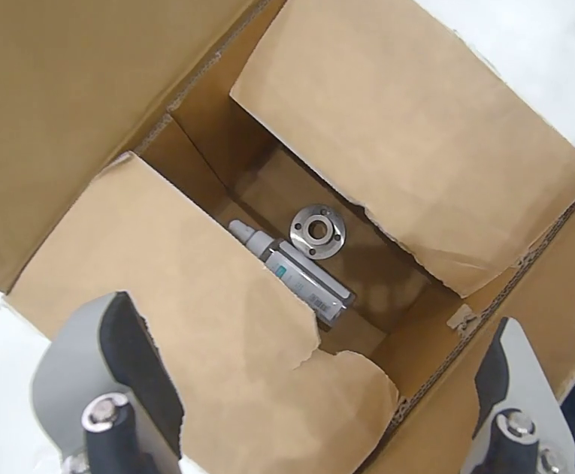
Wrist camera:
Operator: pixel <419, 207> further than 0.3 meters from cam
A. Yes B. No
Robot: B
